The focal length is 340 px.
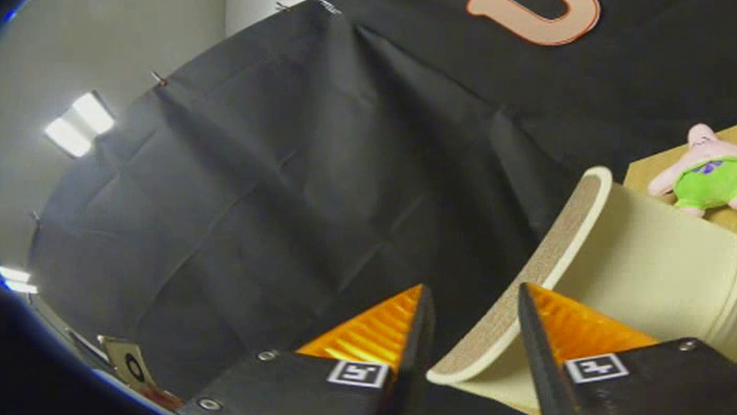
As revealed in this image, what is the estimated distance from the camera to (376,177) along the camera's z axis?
2.866 feet

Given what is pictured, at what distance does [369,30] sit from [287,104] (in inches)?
17.17

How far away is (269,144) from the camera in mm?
844

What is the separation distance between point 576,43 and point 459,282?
2.474ft

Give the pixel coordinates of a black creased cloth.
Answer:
[293,176]

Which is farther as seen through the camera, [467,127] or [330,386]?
[467,127]

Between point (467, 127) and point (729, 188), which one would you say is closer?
point (729, 188)

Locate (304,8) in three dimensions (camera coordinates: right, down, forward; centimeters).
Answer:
(-26.0, -71.6, 95.0)

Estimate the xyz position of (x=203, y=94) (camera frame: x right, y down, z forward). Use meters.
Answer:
(-0.479, -0.325, 0.834)

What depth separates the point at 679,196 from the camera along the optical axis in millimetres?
358

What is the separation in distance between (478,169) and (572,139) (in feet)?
1.000

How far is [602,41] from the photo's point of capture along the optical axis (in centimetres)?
55.3

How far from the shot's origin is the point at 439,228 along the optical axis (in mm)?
880

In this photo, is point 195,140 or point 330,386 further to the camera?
point 195,140

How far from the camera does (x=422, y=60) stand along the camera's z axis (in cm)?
100.1

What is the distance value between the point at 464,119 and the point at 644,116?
0.540 m

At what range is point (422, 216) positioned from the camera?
0.876m

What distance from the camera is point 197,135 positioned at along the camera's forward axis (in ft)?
2.660
